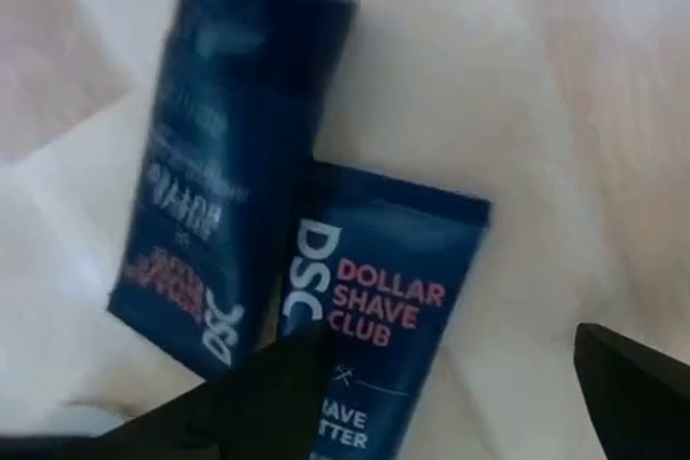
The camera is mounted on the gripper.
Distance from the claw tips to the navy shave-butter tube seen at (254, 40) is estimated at 2.8 inches.
